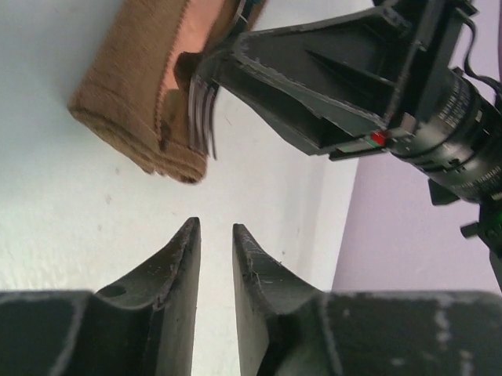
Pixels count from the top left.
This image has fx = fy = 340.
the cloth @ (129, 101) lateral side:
Left
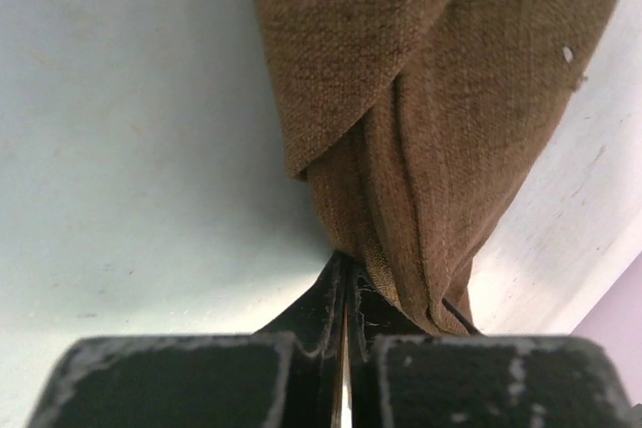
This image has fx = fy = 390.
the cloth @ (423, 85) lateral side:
Right
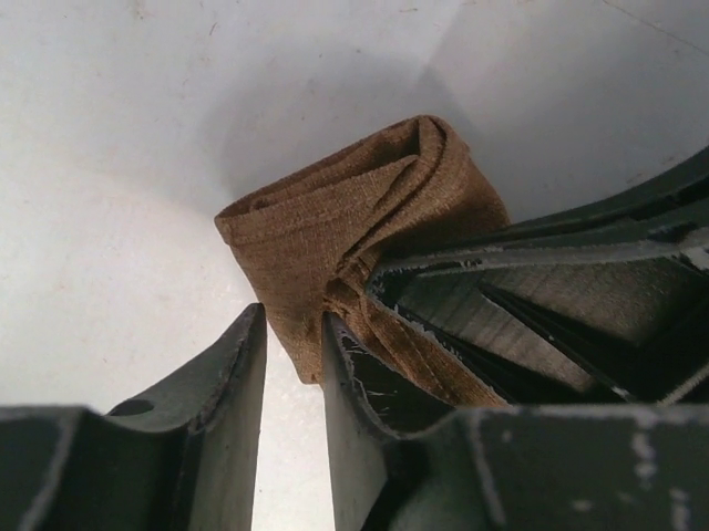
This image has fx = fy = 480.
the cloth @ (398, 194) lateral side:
Right
